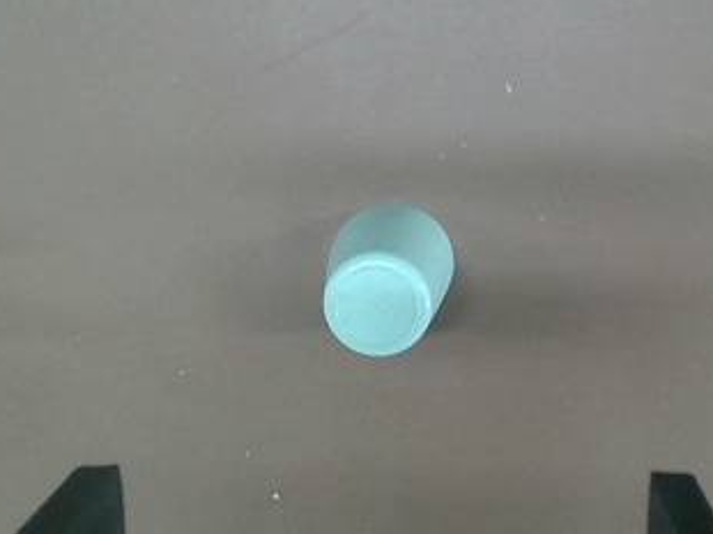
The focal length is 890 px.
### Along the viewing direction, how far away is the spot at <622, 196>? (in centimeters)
~51.6 centimeters

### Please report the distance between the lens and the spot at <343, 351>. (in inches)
~22.3 inches

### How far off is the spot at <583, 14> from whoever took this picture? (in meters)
~0.490 meters

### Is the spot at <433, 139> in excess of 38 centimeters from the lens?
yes

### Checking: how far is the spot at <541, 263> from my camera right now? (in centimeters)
~53.4 centimeters

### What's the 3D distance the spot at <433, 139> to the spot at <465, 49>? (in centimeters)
~5.6 centimeters

